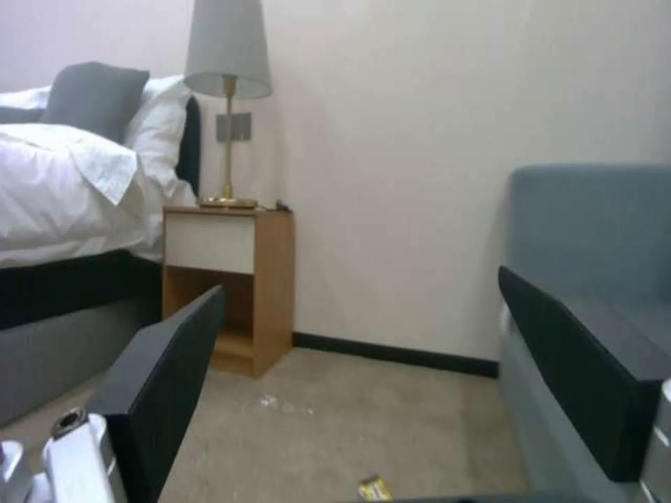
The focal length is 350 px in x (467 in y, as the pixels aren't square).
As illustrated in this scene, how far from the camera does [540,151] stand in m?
1.191

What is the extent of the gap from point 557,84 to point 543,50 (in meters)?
0.101

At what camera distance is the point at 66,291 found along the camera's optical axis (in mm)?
1005

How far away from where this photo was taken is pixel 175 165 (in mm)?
1467

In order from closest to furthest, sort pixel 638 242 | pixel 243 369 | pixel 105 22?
pixel 638 242 → pixel 243 369 → pixel 105 22

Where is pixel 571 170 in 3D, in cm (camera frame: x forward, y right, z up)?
(104.2, 72.2, 17.6)

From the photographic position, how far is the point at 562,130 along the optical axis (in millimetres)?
1169

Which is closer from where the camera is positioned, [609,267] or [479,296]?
[609,267]

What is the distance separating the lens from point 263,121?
1.495 m

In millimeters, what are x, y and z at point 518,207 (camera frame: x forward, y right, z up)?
(1088, 582, 96)

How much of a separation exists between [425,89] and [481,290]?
0.604 m

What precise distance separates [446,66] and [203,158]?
1088 millimetres

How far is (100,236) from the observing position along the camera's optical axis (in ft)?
3.377

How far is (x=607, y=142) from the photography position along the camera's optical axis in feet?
3.718

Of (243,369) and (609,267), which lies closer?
(609,267)

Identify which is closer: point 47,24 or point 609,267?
point 609,267

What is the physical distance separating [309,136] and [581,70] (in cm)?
98.4

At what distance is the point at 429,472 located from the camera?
78.4 cm

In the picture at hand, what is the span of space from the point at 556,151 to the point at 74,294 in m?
1.603

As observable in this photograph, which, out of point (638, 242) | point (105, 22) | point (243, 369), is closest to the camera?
point (638, 242)

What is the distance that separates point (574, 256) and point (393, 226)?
1.964ft

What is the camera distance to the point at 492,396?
1143 mm

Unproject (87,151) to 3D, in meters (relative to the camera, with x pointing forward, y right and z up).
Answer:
(1.010, -0.736, 0.214)
